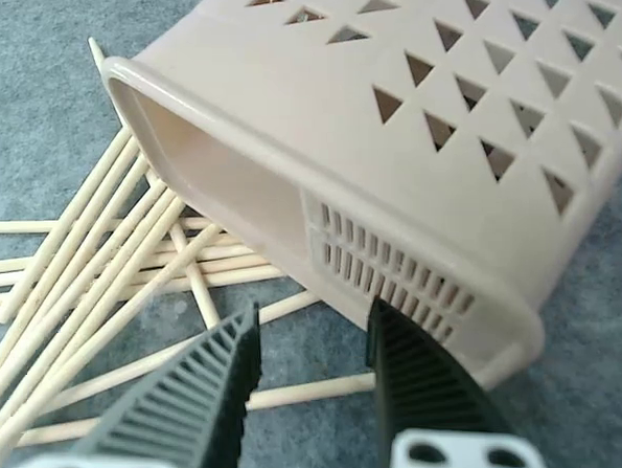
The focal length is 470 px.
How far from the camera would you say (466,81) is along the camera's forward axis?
0.411ft

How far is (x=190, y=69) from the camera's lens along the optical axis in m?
0.126

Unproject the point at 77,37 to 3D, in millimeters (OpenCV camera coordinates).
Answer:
(-135, -114, 275)

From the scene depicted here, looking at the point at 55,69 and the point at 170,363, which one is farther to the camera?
the point at 55,69

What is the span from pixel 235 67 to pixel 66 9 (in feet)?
0.745

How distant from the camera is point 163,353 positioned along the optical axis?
179mm

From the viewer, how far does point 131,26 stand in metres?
0.273

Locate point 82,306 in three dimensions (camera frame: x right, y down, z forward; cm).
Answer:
(-9.2, 2.9, 19.0)

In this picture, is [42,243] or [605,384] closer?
[605,384]

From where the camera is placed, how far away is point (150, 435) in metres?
0.081

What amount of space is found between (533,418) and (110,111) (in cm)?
23.2

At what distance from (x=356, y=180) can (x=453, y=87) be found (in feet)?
0.129

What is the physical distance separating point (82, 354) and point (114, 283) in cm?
3.0

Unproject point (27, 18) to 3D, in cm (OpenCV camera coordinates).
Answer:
(-17.4, -13.3, 29.0)

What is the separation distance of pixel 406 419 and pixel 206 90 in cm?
9.1

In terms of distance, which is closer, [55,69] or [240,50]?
[240,50]

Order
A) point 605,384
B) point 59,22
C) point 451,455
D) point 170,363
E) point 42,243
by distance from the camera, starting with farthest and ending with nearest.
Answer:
point 59,22, point 42,243, point 605,384, point 170,363, point 451,455

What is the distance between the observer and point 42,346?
18.9cm

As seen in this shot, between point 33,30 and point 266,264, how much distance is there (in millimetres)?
221

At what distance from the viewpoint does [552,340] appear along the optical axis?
0.163 meters

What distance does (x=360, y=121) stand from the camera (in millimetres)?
118

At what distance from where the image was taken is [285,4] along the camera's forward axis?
0.138 metres

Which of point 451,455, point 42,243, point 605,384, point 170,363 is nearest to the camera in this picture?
point 451,455
